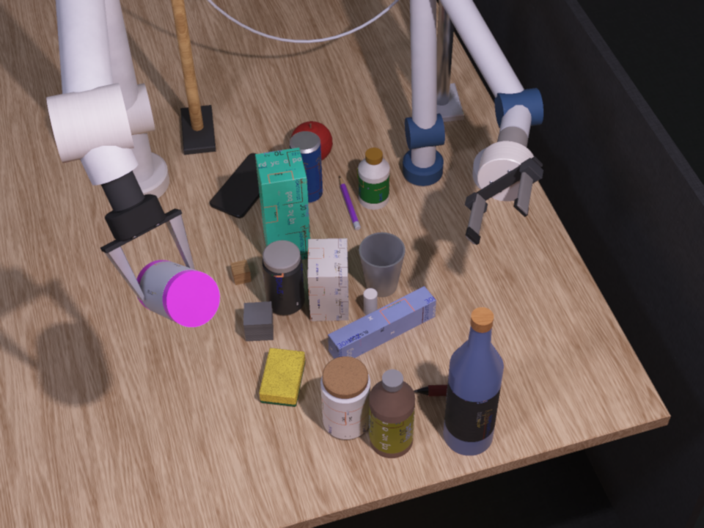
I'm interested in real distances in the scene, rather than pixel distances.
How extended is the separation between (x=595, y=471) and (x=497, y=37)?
96.1 centimetres

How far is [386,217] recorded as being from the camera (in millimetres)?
2072

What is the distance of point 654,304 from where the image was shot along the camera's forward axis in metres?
2.049

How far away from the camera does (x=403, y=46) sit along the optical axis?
2.360 m

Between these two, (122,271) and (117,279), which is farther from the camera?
(117,279)

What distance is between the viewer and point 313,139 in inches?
79.01

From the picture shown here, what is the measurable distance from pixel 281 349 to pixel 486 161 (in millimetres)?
461

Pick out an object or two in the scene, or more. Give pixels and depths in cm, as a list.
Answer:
- cup [382,256]: 196.1 cm

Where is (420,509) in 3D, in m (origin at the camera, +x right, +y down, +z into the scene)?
(0.146, 0.523, 2.504)

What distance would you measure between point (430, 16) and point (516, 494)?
3.657 ft

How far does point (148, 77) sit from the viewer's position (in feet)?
7.586

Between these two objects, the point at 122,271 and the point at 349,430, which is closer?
the point at 122,271

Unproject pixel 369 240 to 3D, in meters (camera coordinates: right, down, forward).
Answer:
(0.028, -0.038, 1.928)

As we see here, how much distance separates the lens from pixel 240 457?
1770mm

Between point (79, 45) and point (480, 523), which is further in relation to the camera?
point (480, 523)

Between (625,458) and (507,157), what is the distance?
0.959 metres

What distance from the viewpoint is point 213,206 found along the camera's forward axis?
6.842ft

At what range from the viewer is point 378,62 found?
2330 millimetres
